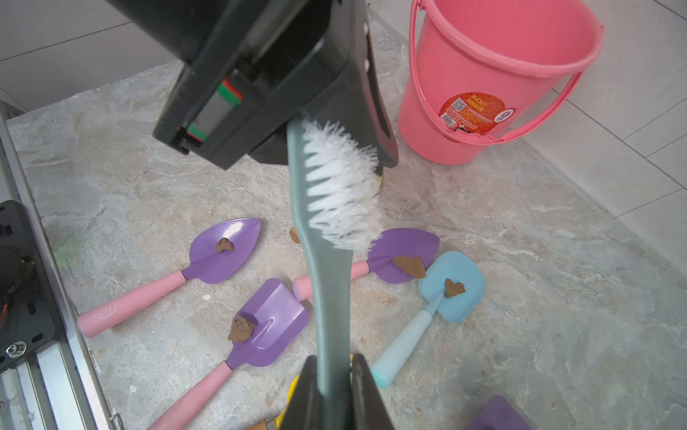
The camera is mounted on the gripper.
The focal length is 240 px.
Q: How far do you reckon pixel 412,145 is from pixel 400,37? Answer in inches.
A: 12.3
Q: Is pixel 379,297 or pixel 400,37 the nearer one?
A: pixel 379,297
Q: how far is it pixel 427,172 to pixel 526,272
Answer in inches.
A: 8.0
